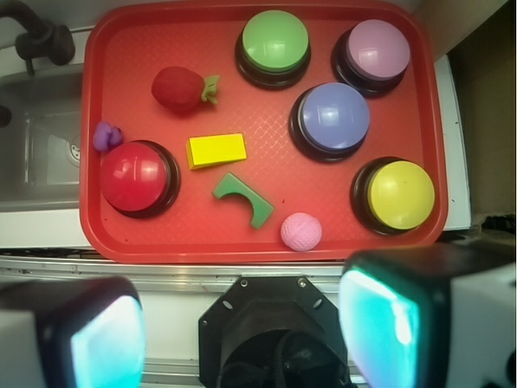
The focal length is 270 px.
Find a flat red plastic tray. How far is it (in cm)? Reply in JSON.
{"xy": [258, 243], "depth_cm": 29.2}
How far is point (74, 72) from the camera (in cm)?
30.9
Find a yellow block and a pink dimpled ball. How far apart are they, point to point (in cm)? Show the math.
Yellow block: pixel (216, 150), depth ≈ 28.9 cm
Pink dimpled ball: pixel (300, 231), depth ≈ 27.7 cm
Difference across the image ≈ 12.4 cm
Depth difference = 28.9 - 27.7 = 1.2 cm
Straight-line distance = sqrt(difference across the image^2 + depth difference^2) = sqrt(12.4^2 + 1.2^2) = 12.5 cm
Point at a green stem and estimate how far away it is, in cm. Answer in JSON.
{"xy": [210, 88], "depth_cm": 28.1}
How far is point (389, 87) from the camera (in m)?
0.297
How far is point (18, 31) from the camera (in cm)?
29.2
